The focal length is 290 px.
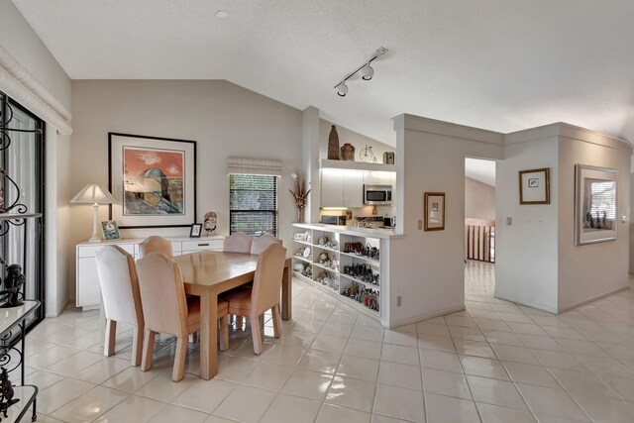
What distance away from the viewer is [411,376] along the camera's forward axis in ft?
7.16

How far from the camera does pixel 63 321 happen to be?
3203mm

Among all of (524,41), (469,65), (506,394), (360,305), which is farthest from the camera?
(360,305)

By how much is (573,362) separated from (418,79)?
123 inches

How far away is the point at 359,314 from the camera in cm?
348

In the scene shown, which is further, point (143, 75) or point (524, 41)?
point (143, 75)

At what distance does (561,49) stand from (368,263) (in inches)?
110

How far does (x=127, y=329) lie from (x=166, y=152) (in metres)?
2.54

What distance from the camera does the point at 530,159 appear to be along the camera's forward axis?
3643mm

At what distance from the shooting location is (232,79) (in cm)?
476

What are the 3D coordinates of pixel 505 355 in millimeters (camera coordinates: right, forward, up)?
(1624, 2500, -1236)

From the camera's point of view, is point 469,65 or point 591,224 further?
point 591,224

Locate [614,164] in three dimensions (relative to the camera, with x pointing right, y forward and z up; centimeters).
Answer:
(419, 409, 66)

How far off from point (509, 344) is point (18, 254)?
15.6ft

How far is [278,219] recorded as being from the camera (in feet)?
17.2

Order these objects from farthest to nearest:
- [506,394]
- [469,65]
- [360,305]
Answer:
1. [360,305]
2. [469,65]
3. [506,394]

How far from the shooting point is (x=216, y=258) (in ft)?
10.5

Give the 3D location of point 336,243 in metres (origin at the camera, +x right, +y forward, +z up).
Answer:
(0.28, 4.21, -0.46)

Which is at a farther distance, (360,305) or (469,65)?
(360,305)

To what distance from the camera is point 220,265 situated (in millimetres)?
2797

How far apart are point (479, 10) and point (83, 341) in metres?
4.51

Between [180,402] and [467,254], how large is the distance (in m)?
6.85

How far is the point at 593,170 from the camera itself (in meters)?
3.77
